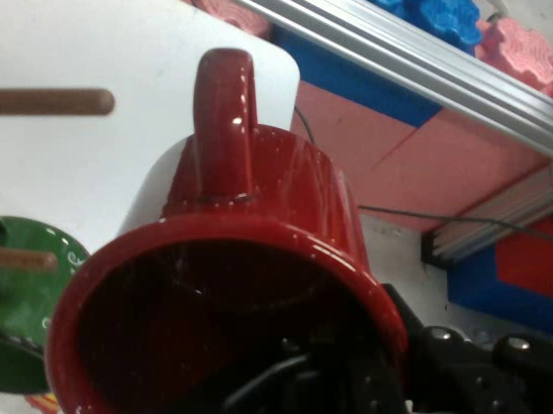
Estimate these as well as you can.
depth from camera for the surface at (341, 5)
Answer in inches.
34.5in.
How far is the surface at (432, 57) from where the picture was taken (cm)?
93.3cm.
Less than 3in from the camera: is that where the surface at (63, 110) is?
No.
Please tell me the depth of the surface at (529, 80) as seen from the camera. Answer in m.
1.049m.
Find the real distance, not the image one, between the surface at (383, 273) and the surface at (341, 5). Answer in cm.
68.1cm.
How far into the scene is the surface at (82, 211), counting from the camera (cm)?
51.8cm.
